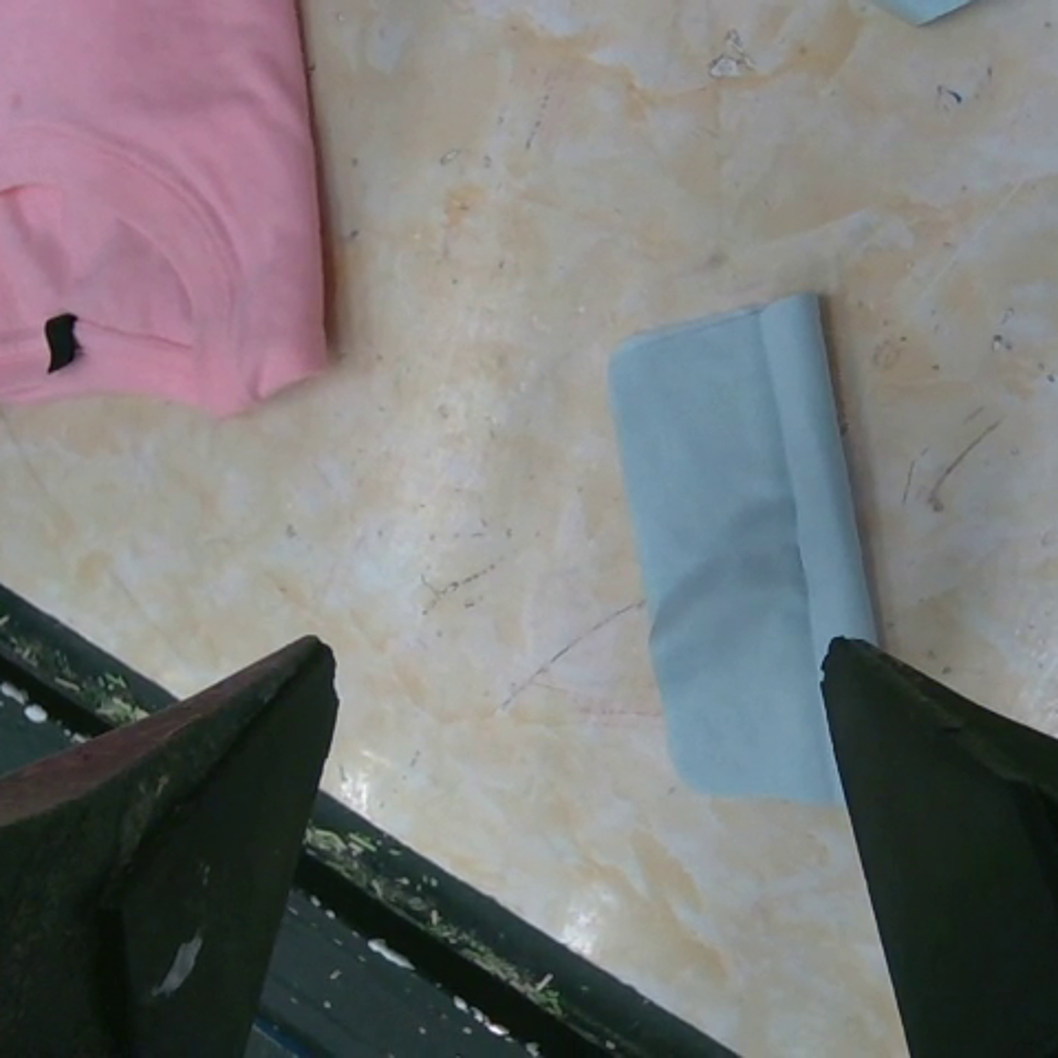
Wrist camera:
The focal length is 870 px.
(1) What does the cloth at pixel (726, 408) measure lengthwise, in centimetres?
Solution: approximately 13.6 centimeters
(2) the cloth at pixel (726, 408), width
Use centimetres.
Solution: approximately 6.1 centimeters
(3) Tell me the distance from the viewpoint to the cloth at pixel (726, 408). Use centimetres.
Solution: approximately 23.8 centimeters
